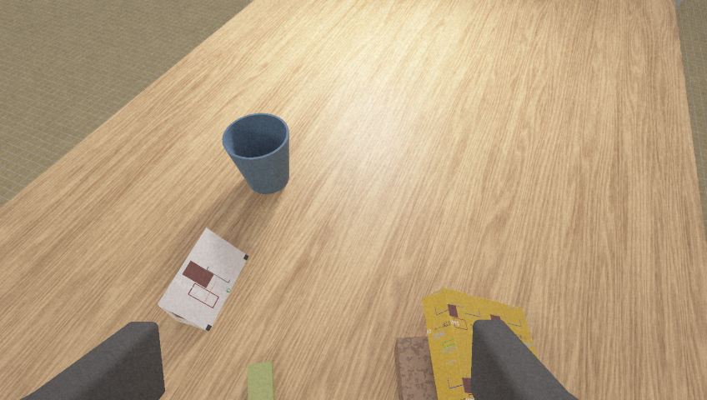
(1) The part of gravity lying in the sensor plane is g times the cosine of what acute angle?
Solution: 53°
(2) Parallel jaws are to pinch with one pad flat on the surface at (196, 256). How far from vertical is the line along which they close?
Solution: 48°
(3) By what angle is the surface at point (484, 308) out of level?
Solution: 34°
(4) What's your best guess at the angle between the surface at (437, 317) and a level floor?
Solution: 56°
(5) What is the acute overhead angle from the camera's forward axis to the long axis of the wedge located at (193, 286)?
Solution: 18°
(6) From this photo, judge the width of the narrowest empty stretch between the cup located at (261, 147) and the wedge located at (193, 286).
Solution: 3.2 inches
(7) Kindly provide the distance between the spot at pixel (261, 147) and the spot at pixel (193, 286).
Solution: 7.8 inches
